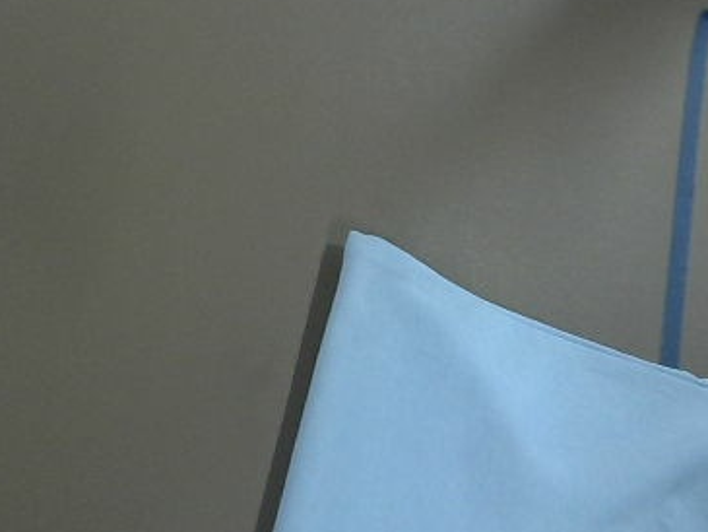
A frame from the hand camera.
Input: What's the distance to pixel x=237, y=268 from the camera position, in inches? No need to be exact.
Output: 13 in
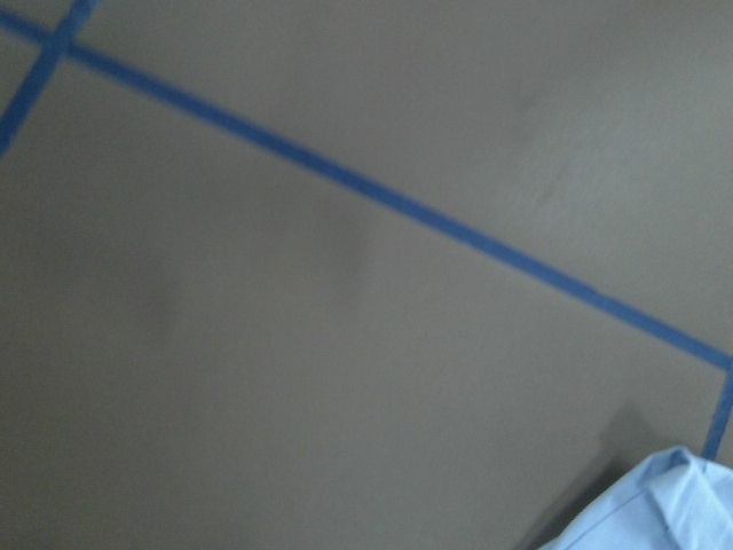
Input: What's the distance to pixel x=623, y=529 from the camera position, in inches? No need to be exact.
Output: 11 in
